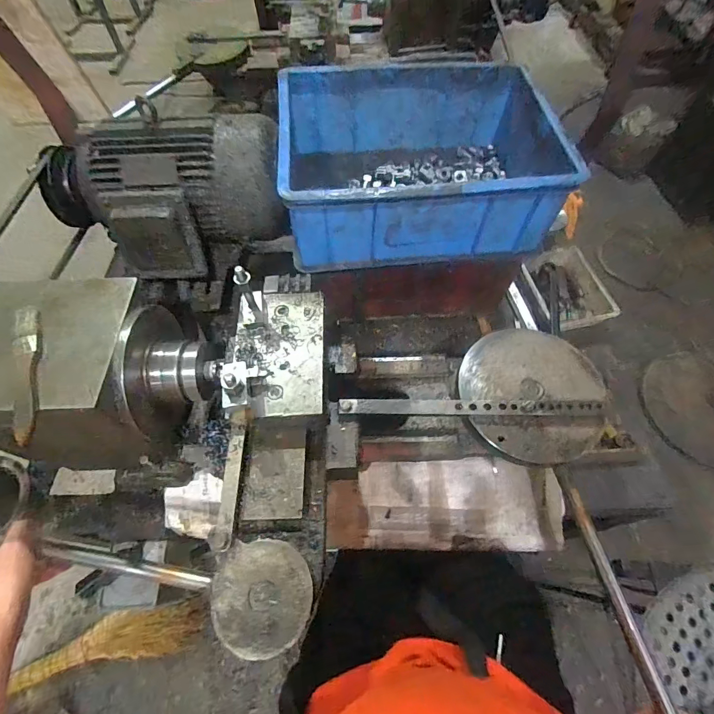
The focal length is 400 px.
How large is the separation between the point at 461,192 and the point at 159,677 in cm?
138.4

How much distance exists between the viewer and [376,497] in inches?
22.87

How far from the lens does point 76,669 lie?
3.533 feet

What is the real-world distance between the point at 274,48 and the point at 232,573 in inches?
47.00

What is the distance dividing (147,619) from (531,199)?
137.6 centimetres

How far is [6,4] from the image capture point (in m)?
0.59

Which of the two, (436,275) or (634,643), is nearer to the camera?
(634,643)

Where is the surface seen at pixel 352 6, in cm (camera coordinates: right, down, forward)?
(-1.1, -86.5, 98.3)

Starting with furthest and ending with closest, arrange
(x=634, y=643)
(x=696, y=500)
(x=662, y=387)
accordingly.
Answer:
(x=662, y=387) → (x=696, y=500) → (x=634, y=643)

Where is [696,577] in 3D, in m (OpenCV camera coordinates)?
(0.466, 0.303, 0.548)

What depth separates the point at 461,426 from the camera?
0.55m

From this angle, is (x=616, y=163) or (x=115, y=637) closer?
(x=115, y=637)

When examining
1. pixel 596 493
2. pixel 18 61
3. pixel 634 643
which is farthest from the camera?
pixel 18 61

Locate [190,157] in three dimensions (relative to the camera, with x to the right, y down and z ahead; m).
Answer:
(-0.248, -0.297, 0.591)

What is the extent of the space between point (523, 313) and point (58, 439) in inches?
29.61

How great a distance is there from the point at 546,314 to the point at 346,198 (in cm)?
43.1

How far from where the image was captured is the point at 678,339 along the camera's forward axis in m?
1.62

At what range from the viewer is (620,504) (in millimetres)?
597

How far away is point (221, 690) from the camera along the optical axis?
105.7 centimetres

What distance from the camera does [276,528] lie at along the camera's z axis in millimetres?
454

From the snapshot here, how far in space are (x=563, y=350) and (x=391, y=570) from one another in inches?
16.51

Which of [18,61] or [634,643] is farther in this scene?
[18,61]

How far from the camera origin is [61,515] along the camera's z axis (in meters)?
0.61
